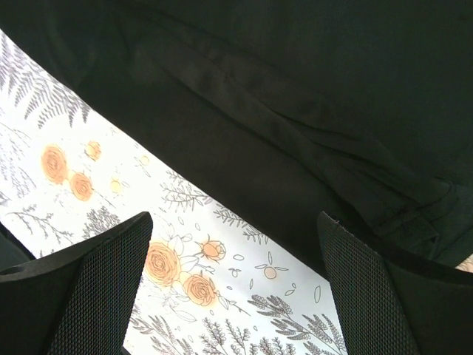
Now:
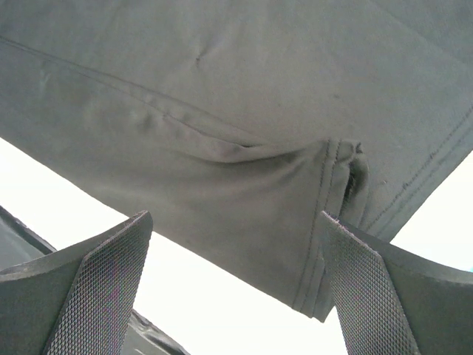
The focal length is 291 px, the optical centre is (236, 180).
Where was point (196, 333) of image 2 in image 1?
out of view
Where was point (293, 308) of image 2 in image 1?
out of view
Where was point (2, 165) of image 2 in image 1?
[28, 216]
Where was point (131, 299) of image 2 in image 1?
on the gripper
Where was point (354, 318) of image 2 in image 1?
on the gripper
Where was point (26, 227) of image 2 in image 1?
hidden
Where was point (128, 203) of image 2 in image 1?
hidden
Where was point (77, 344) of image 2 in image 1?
on the gripper
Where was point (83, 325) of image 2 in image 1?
on the gripper
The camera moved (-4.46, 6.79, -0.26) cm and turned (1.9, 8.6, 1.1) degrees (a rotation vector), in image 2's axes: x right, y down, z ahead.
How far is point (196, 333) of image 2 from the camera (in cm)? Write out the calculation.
Match in image 1: out of view, so can't triangulate
Estimated depth: about 24.5 cm
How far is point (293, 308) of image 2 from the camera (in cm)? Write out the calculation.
Match in image 1: out of view, so can't triangulate
Estimated depth: about 22.1 cm
